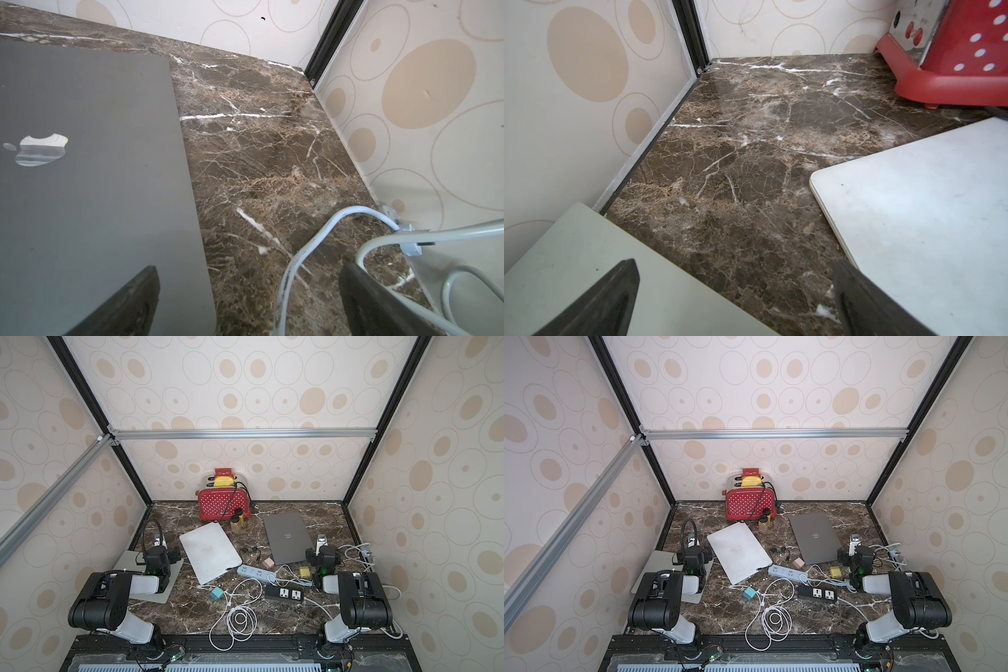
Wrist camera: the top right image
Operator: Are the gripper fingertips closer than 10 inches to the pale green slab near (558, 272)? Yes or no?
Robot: yes
